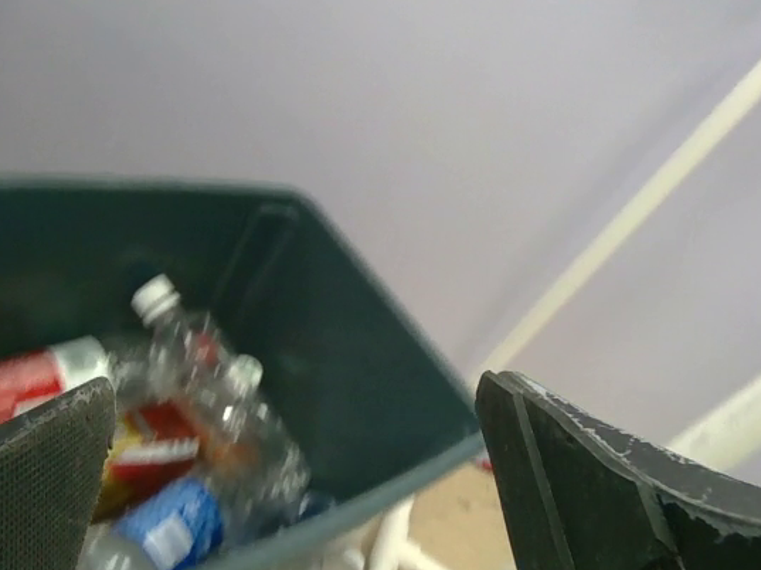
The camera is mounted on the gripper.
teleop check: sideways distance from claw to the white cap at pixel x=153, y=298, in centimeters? Left 13.8 cm.
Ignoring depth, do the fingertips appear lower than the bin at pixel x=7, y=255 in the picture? Yes.
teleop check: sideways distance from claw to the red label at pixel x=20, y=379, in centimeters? Left 21.5 cm.
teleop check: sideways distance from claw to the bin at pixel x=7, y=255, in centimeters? Left 20.8 cm.
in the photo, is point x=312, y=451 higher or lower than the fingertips Lower.
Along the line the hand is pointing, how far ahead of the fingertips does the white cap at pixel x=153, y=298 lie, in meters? 0.227 m.
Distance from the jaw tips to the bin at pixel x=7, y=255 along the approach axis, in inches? 7.7 in.
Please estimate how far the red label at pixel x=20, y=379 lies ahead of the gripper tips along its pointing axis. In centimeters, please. 15.0 cm.
